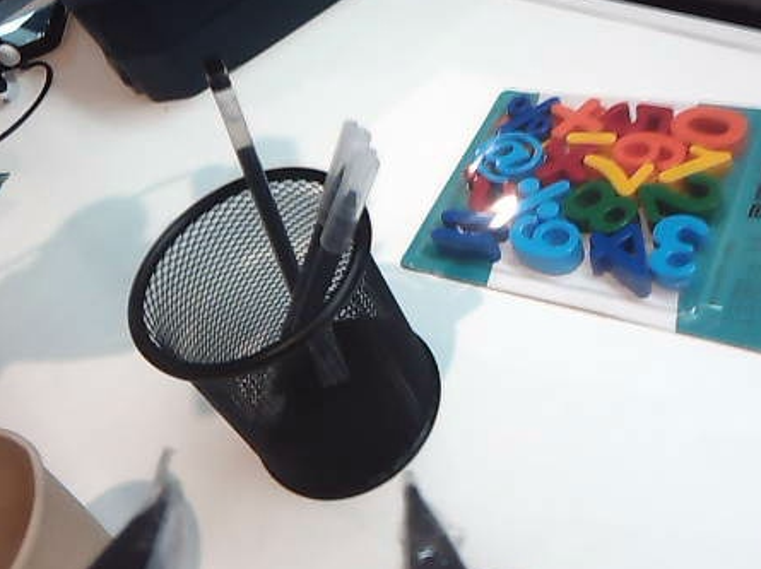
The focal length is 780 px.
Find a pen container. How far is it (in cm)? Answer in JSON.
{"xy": [207, 294], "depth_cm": 30.3}
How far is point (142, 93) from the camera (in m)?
0.586
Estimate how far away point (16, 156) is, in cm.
58.8
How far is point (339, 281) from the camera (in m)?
0.247
